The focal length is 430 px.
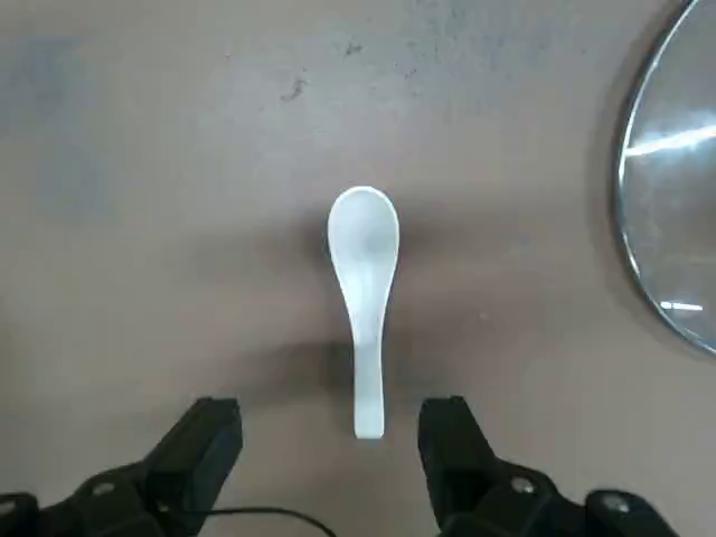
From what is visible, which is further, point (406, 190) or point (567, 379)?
point (567, 379)

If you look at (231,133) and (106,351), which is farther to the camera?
(106,351)

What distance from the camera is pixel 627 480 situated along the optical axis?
0.266 meters

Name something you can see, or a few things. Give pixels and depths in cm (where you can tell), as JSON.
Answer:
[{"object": "table", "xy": [169, 281], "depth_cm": 23.3}, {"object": "white spoon", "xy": [366, 303], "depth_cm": 23.3}, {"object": "glass lid", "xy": [682, 190]}]

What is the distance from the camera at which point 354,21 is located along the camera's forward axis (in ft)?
0.684

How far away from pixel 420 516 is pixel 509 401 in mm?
93

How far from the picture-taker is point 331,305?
23.7 centimetres

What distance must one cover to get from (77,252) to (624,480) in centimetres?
34.6

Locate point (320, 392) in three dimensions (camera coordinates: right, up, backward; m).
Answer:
(-0.023, -0.068, -0.248)

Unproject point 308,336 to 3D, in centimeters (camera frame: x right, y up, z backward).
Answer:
(-3.0, -3.5, -24.1)

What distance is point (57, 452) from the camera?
25.2cm

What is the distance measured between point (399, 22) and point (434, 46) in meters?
0.020

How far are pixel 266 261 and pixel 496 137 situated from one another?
0.136 meters

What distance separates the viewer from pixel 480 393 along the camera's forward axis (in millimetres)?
250

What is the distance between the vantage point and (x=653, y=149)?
0.217 meters

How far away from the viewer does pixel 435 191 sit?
0.741 ft

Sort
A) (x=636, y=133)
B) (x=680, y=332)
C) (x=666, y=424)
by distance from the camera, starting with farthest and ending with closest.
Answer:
1. (x=666, y=424)
2. (x=680, y=332)
3. (x=636, y=133)

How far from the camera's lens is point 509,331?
24.3 centimetres
